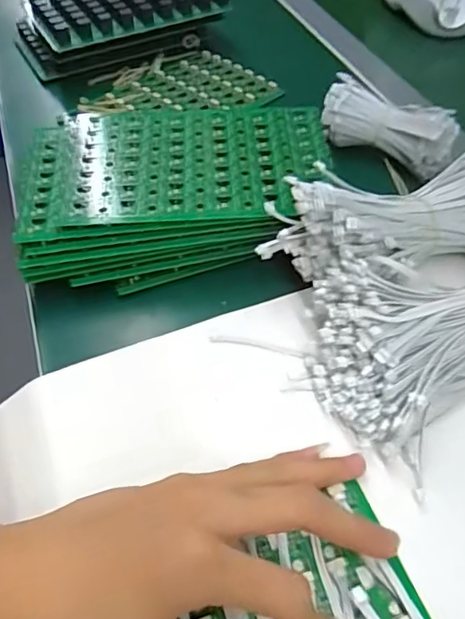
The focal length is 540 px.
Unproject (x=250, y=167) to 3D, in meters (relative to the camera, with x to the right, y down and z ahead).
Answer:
(0.013, -0.097, 0.370)

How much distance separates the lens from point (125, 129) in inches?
15.75

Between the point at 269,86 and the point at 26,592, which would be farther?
the point at 269,86

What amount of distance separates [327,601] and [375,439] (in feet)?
0.26

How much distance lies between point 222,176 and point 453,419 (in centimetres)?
20.9

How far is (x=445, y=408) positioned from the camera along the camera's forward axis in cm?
29.8

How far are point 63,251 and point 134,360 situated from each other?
8.4 cm

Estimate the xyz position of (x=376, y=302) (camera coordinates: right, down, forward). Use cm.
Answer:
(7.5, -0.4, 28.2)

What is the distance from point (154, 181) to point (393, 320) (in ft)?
0.60

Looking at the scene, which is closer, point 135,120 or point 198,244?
point 198,244

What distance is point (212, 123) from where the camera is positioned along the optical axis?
39.9 cm

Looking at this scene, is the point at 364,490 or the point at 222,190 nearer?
the point at 364,490

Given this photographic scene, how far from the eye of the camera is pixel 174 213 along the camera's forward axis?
0.34 meters

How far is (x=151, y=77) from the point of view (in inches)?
21.16

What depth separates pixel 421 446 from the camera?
0.28 metres

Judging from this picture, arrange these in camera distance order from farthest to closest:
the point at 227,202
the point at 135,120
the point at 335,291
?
the point at 135,120 → the point at 227,202 → the point at 335,291

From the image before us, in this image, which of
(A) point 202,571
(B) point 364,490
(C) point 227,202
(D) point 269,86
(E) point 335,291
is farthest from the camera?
(D) point 269,86

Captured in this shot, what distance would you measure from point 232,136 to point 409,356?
208 mm

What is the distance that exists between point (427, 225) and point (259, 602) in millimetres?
235

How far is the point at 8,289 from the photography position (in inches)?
73.94

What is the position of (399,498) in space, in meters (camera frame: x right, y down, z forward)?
(0.083, 0.094, 0.271)

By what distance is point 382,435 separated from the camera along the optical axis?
27.8cm

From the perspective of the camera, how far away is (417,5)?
585 mm
